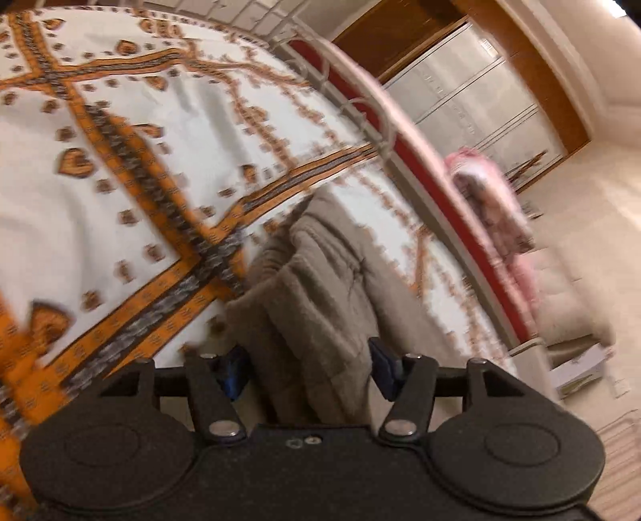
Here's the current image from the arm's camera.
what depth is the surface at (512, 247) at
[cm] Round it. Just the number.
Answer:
125
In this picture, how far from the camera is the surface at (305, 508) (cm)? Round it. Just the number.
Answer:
4
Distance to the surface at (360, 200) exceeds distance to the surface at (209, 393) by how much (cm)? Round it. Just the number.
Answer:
32
